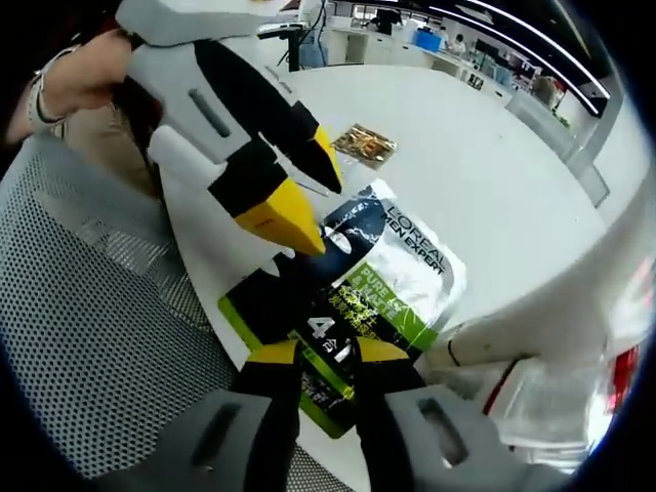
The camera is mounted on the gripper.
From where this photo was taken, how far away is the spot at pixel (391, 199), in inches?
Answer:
7 in, roughly.
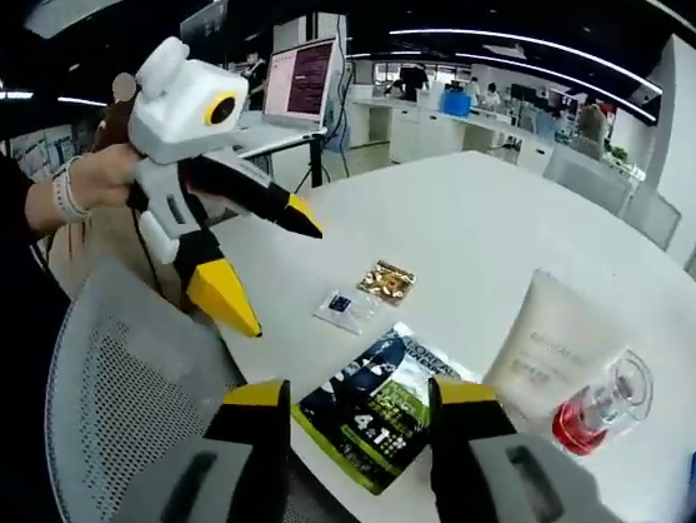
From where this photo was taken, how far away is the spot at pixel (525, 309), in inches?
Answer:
4 in, roughly.
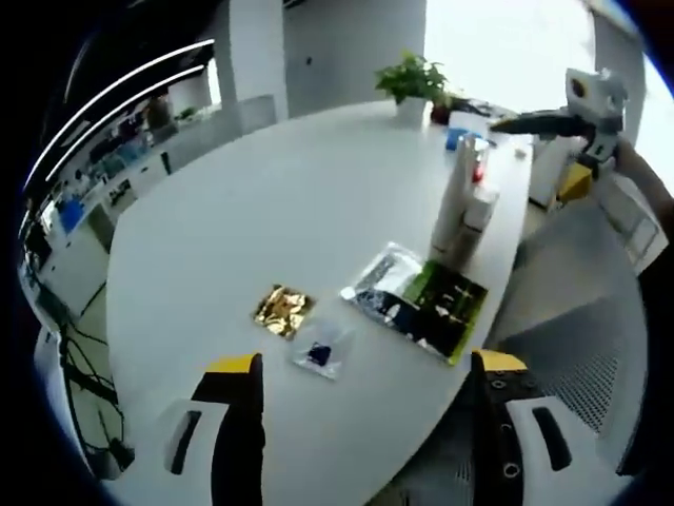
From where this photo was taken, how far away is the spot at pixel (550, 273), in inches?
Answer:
10 in, roughly.
